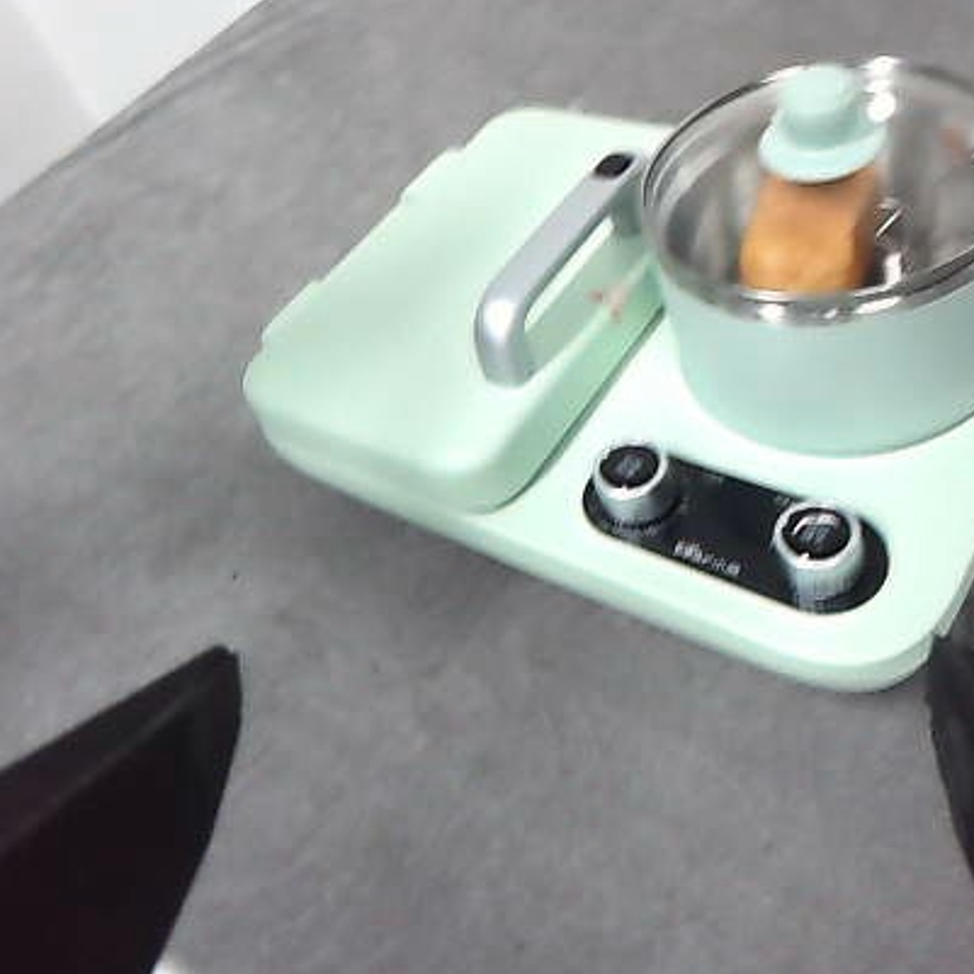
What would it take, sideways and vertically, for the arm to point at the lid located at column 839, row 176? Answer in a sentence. Correction is 0.099 metres to the right and 0.005 metres up.
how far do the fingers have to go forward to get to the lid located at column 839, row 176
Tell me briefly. Close to 0.326 metres.
